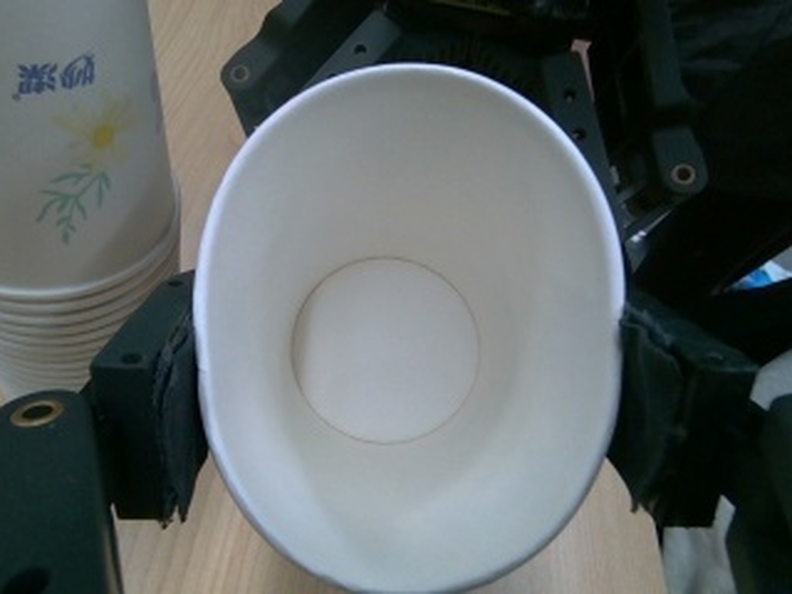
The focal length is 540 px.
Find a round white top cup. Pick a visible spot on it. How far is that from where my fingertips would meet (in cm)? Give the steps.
Where the fingertips would meet: at (384, 306), depth ≈ 11.2 cm
Round white top cup: at (412, 288), depth ≈ 14.3 cm
Ahead = object depth - fingertip depth = 14.3 - 11.2 = 3.1 cm
Right of the fingertips ≈ 1.0 cm
Down from the fingertips ≈ -0.4 cm
Total distance = sqrt(ahead^2 + right^2 + down^2) = sqrt(3.1^2 + 1.0^2 + (-0.4)^2) = 3.3 cm
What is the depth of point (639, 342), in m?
0.079
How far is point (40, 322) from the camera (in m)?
0.149
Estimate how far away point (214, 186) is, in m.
0.306
